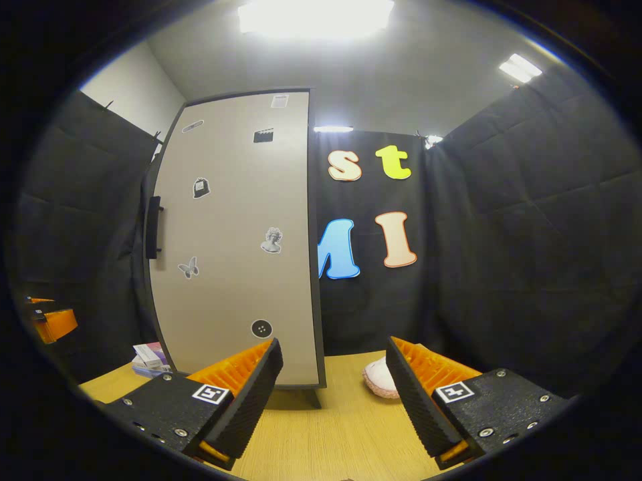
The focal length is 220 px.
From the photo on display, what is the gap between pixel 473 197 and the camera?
657mm

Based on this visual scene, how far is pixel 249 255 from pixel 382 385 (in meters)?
0.477

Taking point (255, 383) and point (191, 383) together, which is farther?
point (255, 383)

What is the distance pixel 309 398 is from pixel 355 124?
2.167m

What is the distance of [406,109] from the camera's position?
65.72 inches

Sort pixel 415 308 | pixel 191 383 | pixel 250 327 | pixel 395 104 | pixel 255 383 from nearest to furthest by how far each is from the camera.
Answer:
pixel 191 383, pixel 255 383, pixel 250 327, pixel 415 308, pixel 395 104

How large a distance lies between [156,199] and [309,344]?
47.0 cm

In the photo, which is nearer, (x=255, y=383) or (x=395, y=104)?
(x=255, y=383)

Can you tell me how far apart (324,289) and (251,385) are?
98.5 cm

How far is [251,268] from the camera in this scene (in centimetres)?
39.0

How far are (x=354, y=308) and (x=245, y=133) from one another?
3.181ft

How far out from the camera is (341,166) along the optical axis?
43.01 inches

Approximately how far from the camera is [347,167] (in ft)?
3.590

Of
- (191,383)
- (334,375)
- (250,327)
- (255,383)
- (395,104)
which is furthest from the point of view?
(395,104)

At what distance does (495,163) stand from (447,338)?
32.47 inches

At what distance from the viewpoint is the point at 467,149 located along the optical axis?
0.678m

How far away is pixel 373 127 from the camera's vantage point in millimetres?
1699

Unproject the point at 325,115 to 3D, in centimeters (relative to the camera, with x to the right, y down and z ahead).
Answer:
(2.1, -134.9, 171.0)

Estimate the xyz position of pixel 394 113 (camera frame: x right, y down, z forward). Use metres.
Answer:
(0.700, -1.447, 1.687)

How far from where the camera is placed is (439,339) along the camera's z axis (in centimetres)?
73.6

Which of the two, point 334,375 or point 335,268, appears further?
point 335,268

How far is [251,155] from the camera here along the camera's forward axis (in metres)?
0.412

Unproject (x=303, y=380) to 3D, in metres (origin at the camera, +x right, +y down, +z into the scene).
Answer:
(-0.041, 0.334, 0.362)
